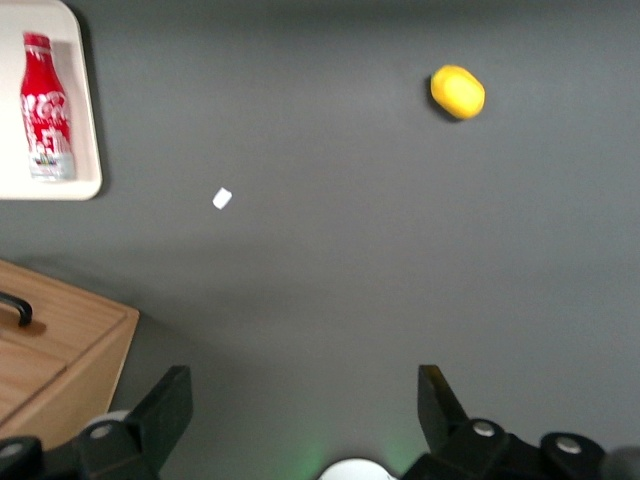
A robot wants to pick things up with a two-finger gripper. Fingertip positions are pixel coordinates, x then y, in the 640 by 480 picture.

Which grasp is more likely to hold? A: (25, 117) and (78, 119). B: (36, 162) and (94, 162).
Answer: A

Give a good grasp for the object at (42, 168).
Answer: [[18, 110], [83, 117]]

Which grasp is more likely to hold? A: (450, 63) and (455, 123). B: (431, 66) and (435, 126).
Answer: A

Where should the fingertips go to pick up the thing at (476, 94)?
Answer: [[437, 114], [471, 70]]

